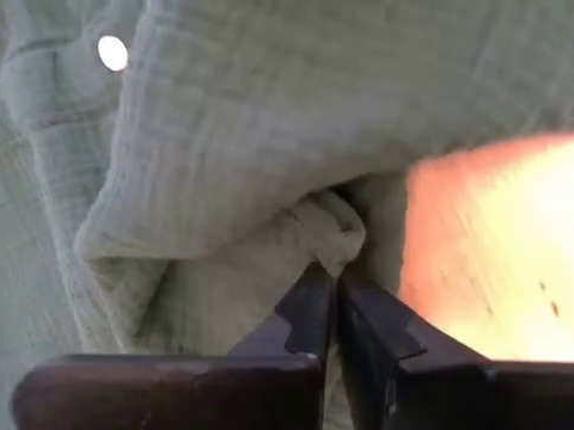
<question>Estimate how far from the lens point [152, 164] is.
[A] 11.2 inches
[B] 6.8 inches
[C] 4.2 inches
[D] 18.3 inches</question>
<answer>C</answer>
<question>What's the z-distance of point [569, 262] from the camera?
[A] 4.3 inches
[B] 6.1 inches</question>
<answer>A</answer>
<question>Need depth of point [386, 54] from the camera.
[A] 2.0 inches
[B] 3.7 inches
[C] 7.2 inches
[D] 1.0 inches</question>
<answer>B</answer>
